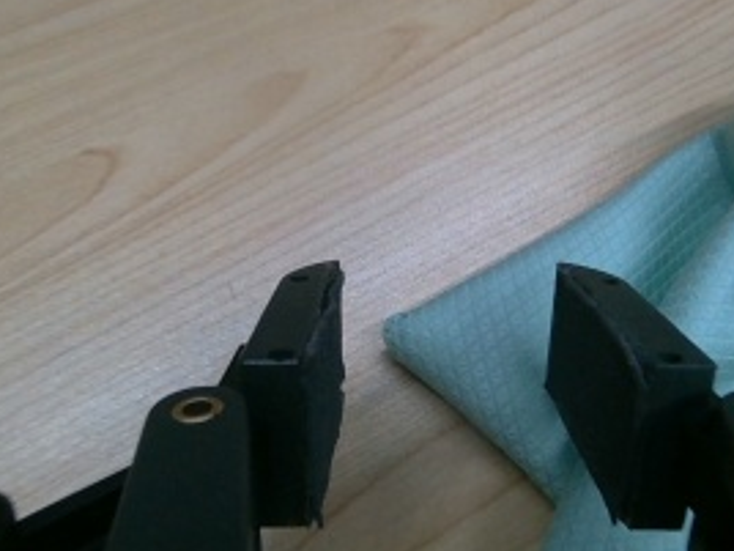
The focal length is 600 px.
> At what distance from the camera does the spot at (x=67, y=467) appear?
approximately 11.4cm
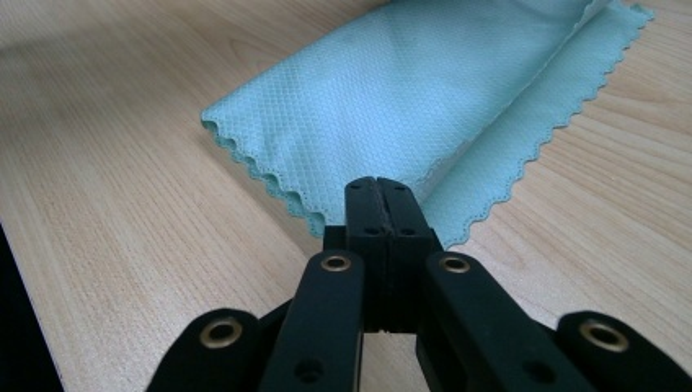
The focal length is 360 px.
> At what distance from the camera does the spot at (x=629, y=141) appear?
approximately 15.8cm
